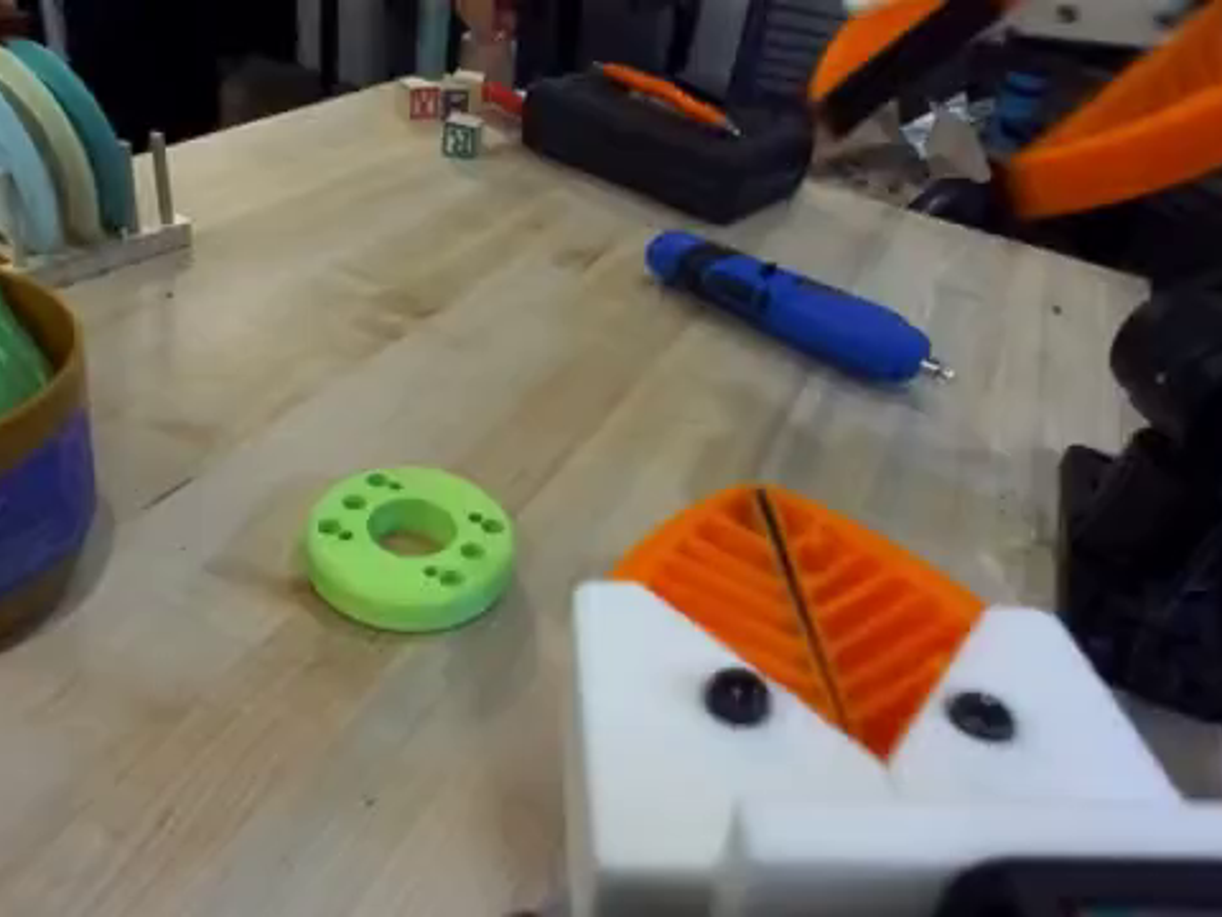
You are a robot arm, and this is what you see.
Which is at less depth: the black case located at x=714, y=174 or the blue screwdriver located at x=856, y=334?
The blue screwdriver is in front.
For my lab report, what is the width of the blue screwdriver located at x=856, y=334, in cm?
4.4cm or so.
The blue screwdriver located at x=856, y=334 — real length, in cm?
It measures roughly 22.6cm.
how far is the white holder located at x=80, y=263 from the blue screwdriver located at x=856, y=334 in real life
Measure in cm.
It comes to 48.0cm.
